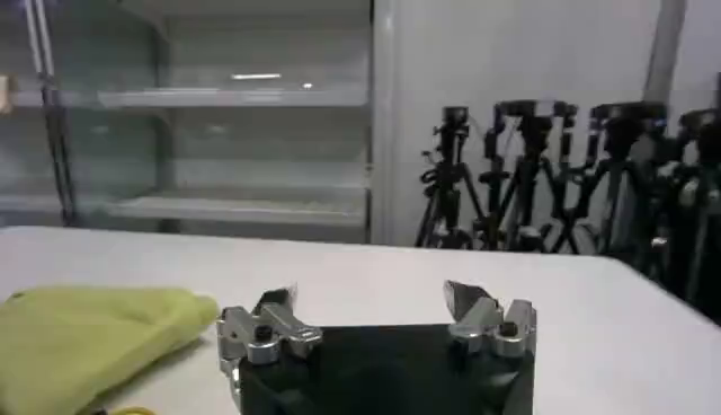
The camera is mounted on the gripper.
(1) The spot at pixel (109, 109) is how far from the camera, in m?
Solution: 1.28
(2) The spot at pixel (425, 49) is how far from the camera, in m?
Solution: 1.54
(3) The spot at pixel (548, 165) is how far from the camera, in m?
Solution: 1.21
